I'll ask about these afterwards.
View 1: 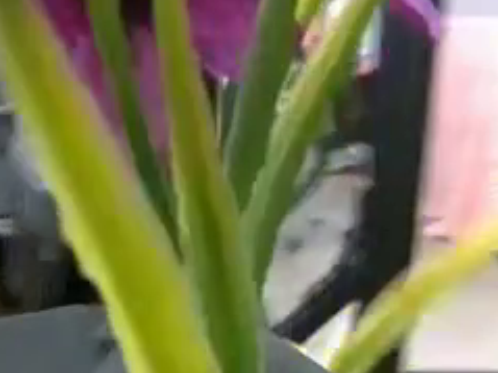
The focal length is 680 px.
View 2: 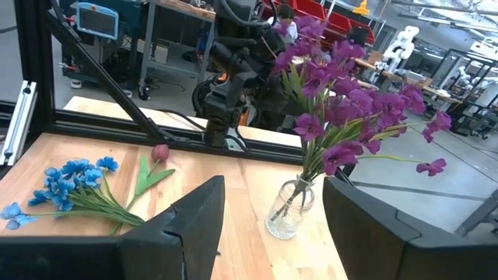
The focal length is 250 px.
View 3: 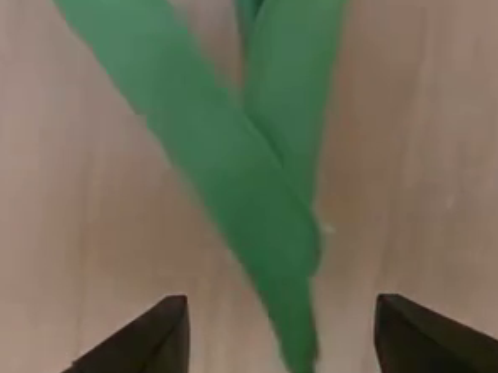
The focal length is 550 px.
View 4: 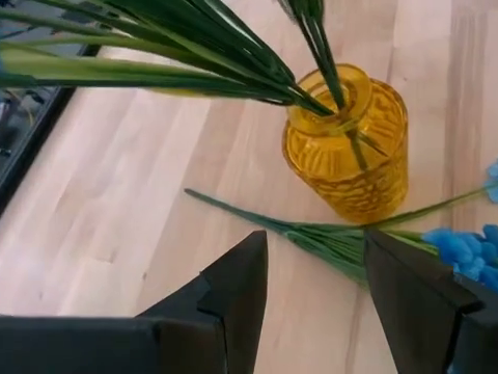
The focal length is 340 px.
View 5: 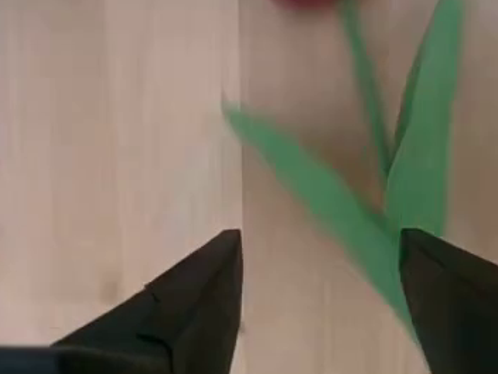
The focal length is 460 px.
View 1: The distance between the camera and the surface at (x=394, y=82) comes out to fifty-three centimetres.
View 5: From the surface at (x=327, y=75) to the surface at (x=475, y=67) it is four centimetres.
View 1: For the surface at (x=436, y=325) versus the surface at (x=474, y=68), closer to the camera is the surface at (x=436, y=325).
